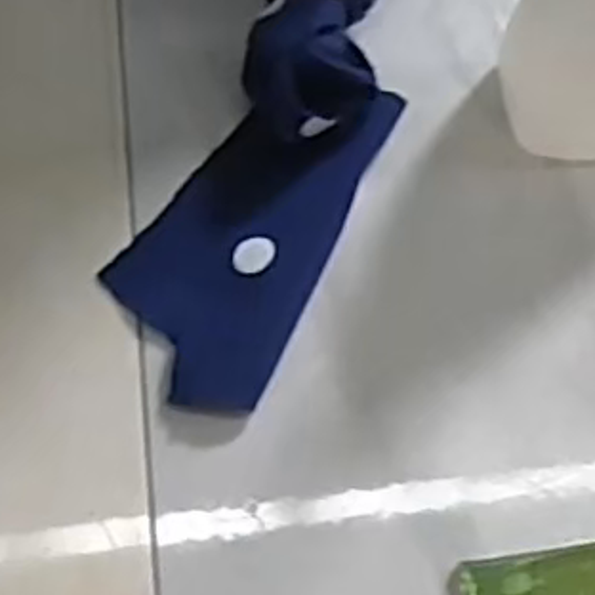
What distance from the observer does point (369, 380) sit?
205 millimetres

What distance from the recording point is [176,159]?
8.58 inches

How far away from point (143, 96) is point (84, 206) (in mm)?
28

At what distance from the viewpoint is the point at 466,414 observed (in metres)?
0.205

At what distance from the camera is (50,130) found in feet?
0.710

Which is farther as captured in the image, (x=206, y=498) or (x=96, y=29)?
(x=96, y=29)

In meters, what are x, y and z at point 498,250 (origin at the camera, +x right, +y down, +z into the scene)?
(0.040, -0.009, 0.215)

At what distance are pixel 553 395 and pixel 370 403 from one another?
35 mm

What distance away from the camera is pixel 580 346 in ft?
0.687

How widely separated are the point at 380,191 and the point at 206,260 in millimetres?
37

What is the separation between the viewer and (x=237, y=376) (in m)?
0.203

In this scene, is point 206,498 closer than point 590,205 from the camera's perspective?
Yes

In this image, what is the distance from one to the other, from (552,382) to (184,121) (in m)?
0.089

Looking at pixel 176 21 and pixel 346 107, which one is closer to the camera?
pixel 346 107

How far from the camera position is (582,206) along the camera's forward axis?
0.713 ft

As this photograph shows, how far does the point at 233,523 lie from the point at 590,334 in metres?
0.076

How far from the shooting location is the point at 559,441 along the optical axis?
204mm

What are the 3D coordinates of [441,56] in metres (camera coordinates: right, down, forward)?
(0.030, -0.051, 0.227)

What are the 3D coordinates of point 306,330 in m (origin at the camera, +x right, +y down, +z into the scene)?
(0.002, 0.006, 0.206)

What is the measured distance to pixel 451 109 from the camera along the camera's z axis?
223 mm

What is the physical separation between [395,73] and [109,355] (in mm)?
81
